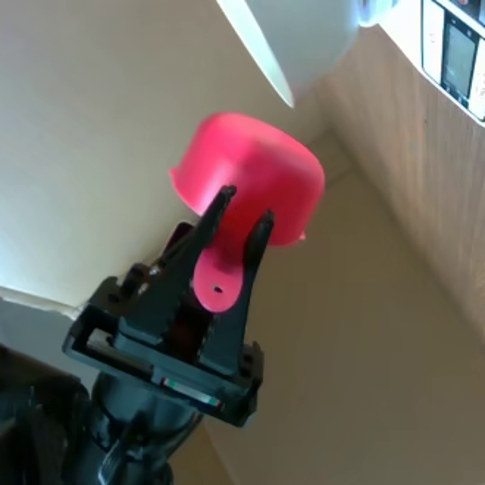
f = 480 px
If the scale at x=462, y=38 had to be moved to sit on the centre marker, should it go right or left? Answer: left
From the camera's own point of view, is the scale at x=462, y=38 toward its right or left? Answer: right
